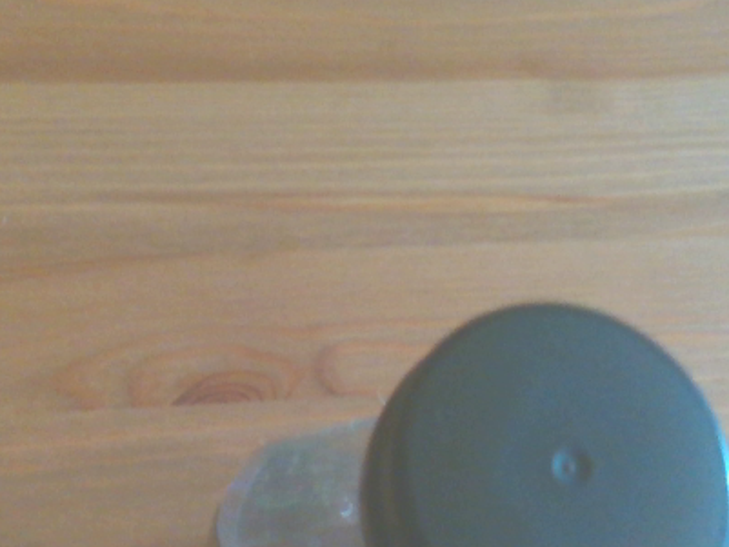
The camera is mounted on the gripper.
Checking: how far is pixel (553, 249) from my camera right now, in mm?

353 mm

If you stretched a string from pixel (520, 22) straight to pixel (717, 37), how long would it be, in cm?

7.4 cm

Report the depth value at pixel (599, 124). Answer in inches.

14.8 in

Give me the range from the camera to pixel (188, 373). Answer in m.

0.318 m

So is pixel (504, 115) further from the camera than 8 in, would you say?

Yes

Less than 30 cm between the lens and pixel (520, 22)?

No

